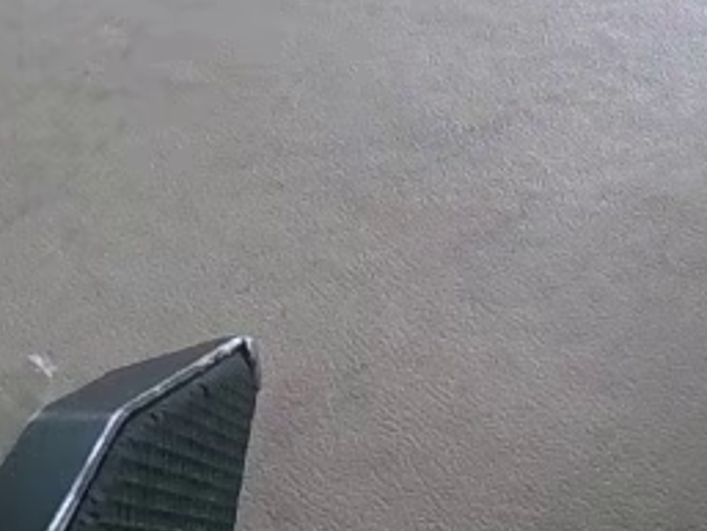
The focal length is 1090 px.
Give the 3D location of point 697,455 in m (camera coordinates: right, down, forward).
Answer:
(0.032, 0.018, 0.098)

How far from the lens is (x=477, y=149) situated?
5.32 inches

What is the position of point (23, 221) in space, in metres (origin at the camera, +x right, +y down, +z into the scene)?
(-0.040, -0.005, 0.142)

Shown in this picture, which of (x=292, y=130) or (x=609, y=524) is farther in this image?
(x=292, y=130)

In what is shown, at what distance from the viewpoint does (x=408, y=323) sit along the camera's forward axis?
0.117 metres

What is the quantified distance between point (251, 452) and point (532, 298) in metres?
0.033

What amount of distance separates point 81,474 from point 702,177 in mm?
80

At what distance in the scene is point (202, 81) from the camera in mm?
156

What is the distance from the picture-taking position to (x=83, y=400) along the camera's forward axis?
82mm

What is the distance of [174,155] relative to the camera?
14.6 cm

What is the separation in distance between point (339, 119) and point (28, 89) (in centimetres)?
4.7

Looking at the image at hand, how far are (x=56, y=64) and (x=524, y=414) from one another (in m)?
0.095

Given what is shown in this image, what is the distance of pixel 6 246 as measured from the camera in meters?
0.139

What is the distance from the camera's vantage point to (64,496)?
0.228ft

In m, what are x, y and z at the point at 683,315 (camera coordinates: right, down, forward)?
(0.034, 0.005, 0.109)

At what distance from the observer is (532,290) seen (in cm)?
11.6

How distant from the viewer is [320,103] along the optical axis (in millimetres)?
148

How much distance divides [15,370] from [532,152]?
6.4 centimetres

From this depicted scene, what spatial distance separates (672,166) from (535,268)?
2.2 centimetres
